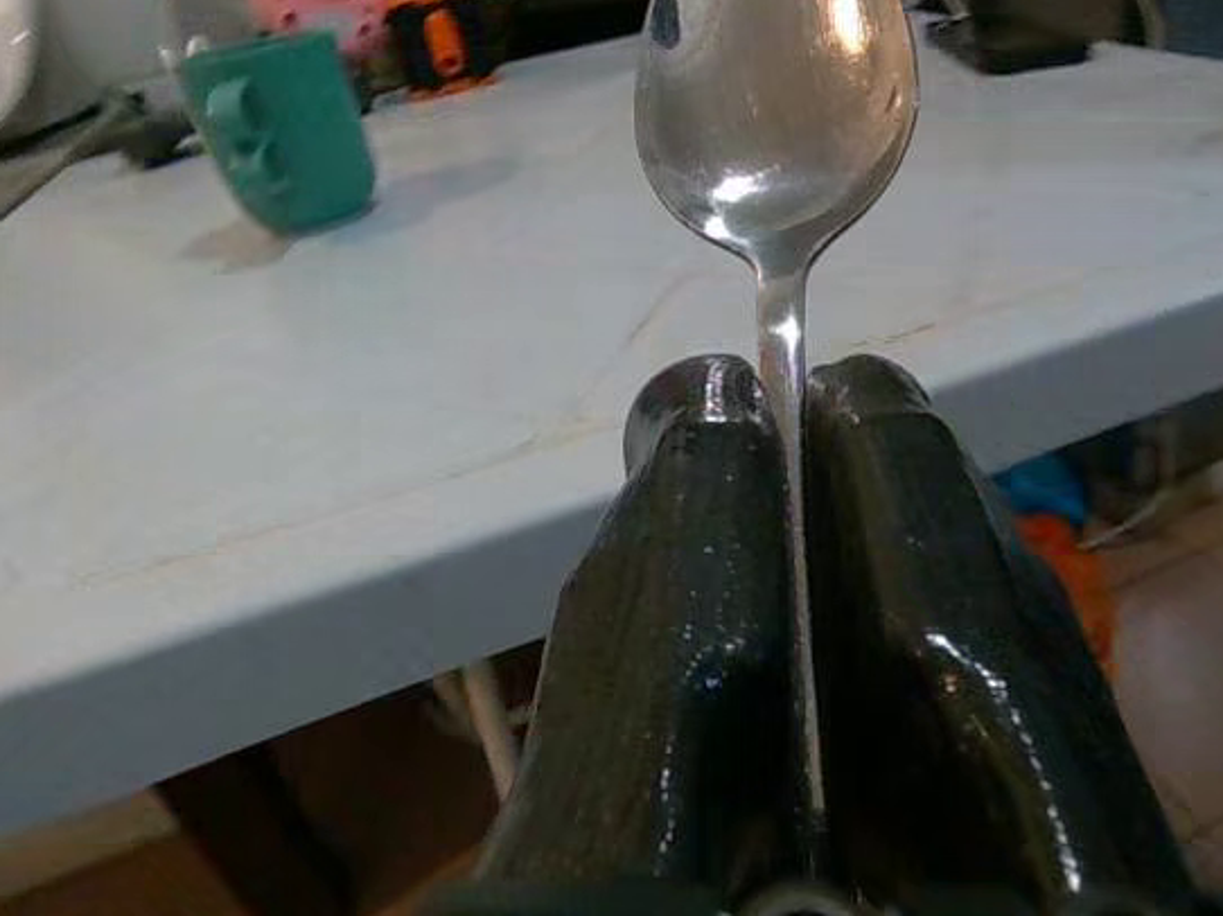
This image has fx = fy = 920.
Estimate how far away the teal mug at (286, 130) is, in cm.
44.5
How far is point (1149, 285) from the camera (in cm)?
29.8
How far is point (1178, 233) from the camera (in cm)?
32.9
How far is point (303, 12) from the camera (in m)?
0.777
